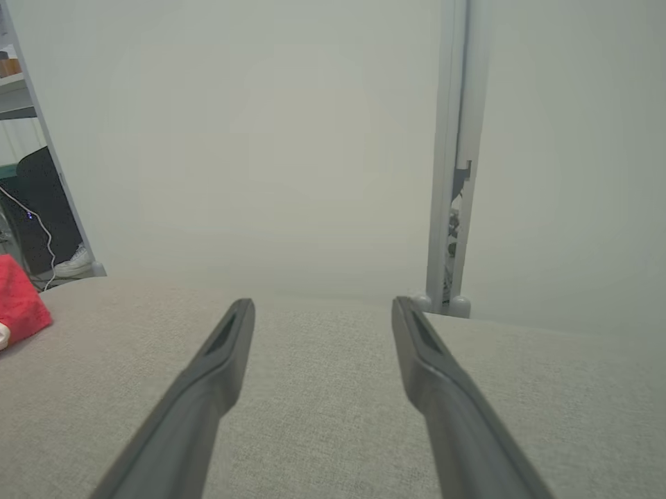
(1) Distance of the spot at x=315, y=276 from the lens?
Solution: 77.3 centimetres.
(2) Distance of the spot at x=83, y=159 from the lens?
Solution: 87.7 centimetres.
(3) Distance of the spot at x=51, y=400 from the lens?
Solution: 28.3 centimetres.
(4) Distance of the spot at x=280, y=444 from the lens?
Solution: 23.2 centimetres.
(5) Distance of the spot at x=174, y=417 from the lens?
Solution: 6.4 centimetres.
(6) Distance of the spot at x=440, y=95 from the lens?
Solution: 57.3 centimetres.
